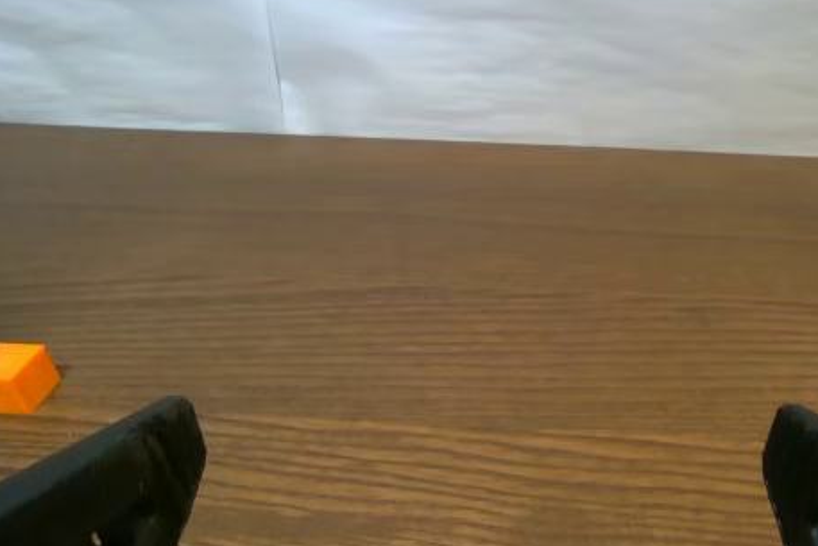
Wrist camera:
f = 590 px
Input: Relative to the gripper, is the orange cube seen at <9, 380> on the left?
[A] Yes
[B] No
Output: A
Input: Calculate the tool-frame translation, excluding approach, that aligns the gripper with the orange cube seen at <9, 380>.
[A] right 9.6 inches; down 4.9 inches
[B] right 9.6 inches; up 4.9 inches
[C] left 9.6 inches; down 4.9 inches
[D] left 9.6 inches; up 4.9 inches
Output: C
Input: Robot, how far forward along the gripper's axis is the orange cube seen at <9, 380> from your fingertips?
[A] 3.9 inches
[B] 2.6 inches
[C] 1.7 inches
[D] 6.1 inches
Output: D
